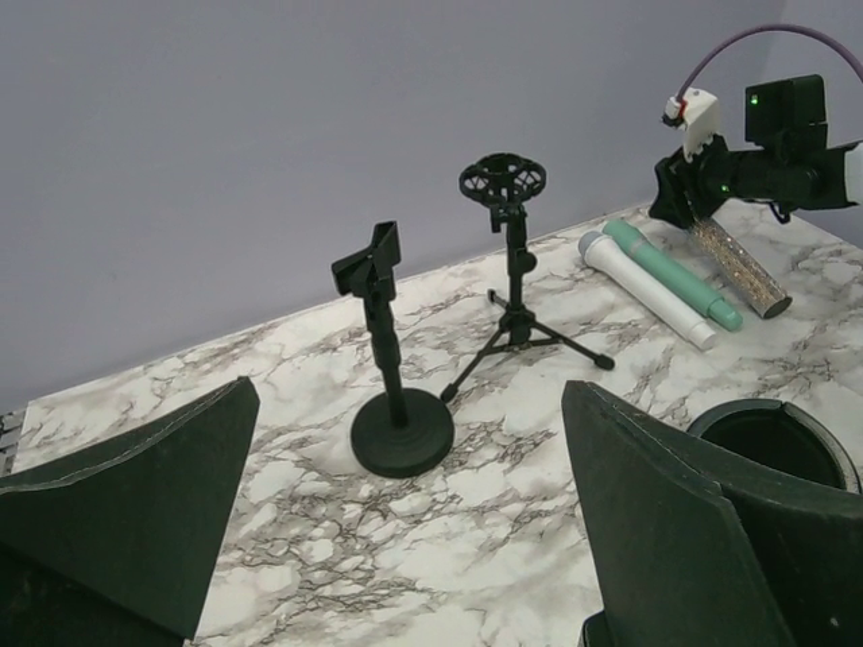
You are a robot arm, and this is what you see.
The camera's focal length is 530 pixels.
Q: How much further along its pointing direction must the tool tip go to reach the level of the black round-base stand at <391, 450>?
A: ~166 millimeters
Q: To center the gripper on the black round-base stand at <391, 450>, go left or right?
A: Left
